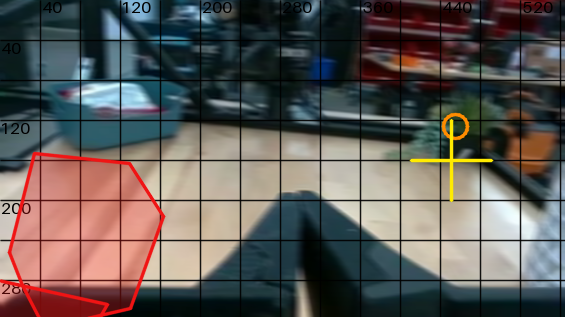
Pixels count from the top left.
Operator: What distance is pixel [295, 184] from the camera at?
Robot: 0.547 meters
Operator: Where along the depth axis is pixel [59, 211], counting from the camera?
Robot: 0.411 meters
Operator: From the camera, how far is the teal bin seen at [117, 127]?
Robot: 0.575 meters
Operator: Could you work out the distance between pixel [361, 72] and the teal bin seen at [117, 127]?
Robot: 3.538 meters
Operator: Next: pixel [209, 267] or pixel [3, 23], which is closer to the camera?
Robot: Pixel [209, 267]
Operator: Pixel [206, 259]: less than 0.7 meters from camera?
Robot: Yes
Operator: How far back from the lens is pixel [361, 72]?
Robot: 3.866 meters
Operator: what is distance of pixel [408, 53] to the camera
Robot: 3.614 meters
